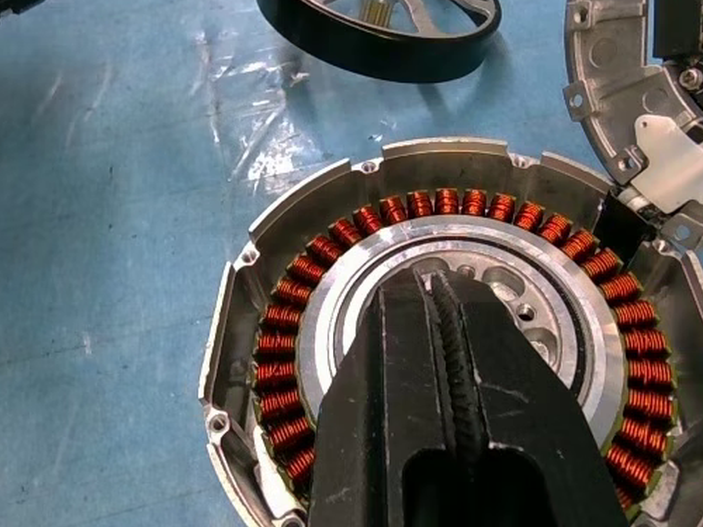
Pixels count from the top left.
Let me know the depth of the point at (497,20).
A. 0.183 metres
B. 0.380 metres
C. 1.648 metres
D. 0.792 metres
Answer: A. 0.183 metres
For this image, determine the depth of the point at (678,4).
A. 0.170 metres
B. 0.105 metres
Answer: B. 0.105 metres
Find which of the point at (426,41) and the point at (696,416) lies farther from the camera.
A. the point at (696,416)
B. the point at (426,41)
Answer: B. the point at (426,41)
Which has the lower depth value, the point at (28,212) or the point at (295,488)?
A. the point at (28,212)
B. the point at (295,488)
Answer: B. the point at (295,488)
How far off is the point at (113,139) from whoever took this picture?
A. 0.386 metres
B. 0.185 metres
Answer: B. 0.185 metres
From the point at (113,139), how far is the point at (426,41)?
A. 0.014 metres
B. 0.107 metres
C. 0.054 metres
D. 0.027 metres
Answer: B. 0.107 metres
